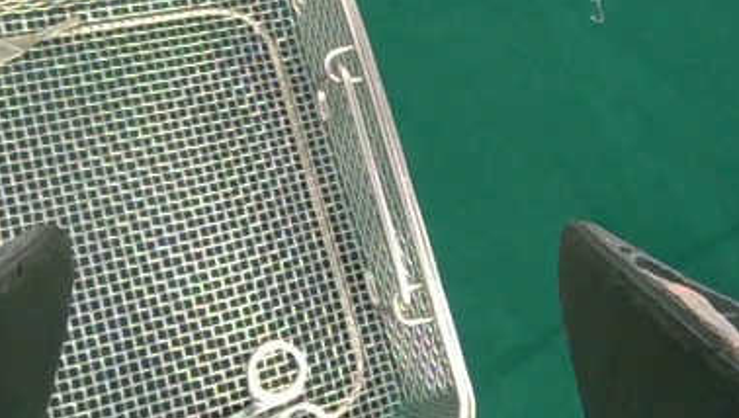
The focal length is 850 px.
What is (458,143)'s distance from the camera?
18.23 inches

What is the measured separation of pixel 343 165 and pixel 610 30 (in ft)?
0.712

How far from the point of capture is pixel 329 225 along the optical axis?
0.421 metres

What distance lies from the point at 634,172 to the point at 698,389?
424 mm

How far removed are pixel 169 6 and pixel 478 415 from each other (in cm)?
25.7

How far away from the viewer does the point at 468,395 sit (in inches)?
14.27

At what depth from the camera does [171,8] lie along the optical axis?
41.2cm

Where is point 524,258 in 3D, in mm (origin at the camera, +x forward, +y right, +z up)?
(465, 83, -26)

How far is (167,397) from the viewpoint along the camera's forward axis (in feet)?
1.245

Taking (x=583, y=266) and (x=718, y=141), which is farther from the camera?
(x=718, y=141)

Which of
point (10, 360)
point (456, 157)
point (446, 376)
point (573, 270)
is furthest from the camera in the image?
point (456, 157)

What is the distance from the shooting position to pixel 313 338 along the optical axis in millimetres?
412

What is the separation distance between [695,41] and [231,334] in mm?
350

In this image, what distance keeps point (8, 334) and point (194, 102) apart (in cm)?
30.1

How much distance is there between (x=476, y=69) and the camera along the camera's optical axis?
1.565 feet

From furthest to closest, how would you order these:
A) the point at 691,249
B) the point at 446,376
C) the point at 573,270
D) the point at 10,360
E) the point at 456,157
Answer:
the point at 691,249
the point at 456,157
the point at 446,376
the point at 573,270
the point at 10,360

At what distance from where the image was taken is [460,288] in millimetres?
447

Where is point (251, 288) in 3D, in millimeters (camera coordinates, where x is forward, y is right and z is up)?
(403, -57, -37)

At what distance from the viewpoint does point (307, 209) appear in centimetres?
41.9

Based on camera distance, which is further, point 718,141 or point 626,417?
point 718,141

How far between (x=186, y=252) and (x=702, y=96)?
0.338 meters

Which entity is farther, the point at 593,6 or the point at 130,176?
the point at 593,6

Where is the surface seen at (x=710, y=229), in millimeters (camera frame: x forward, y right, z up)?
(516, 202, -11)
